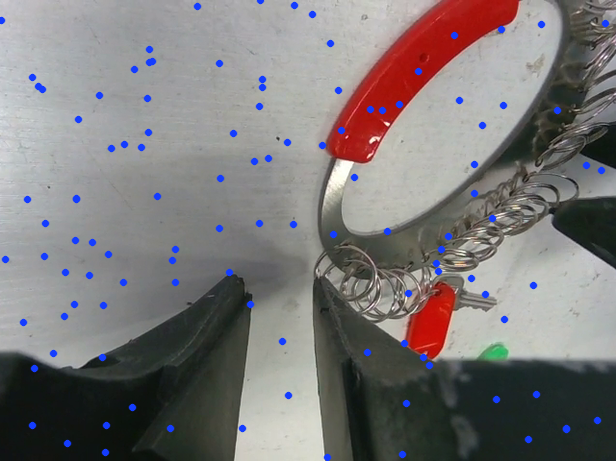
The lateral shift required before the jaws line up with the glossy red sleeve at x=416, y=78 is 5 cm right.
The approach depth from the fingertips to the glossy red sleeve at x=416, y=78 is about 4 cm.
